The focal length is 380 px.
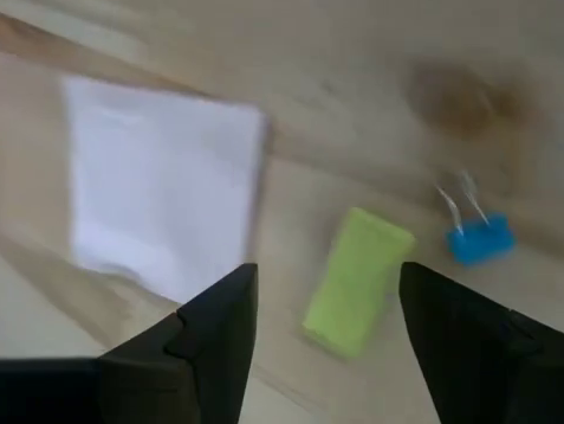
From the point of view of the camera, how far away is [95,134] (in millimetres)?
146

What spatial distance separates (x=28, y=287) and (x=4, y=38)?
113mm

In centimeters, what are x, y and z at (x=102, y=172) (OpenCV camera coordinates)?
(-6.8, -1.5, 14.8)

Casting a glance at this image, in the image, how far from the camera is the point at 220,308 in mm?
75

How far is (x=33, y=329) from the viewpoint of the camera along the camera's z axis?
0.20 m

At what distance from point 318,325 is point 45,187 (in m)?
0.14

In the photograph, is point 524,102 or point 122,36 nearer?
point 524,102

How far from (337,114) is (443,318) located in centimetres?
6.3

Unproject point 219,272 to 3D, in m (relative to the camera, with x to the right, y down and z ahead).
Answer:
(-0.022, 0.022, 0.138)

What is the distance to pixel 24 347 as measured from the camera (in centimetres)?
20.3

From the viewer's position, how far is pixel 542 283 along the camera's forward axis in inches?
3.82

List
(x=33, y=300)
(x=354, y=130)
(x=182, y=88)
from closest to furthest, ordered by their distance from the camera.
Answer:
(x=354, y=130)
(x=182, y=88)
(x=33, y=300)

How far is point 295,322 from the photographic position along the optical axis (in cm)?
13.1

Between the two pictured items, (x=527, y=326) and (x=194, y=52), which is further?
(x=194, y=52)

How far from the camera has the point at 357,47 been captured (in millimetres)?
106

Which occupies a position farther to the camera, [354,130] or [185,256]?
[185,256]

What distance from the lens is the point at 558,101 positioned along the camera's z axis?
8.9 cm

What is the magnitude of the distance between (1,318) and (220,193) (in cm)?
16.0

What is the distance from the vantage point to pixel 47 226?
0.580ft

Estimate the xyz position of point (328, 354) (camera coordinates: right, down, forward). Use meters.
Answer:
(0.016, 0.048, 0.128)

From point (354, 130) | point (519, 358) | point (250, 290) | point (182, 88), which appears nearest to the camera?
point (519, 358)

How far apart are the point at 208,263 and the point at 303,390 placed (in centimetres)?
5.6

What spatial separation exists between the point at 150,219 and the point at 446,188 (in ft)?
0.34
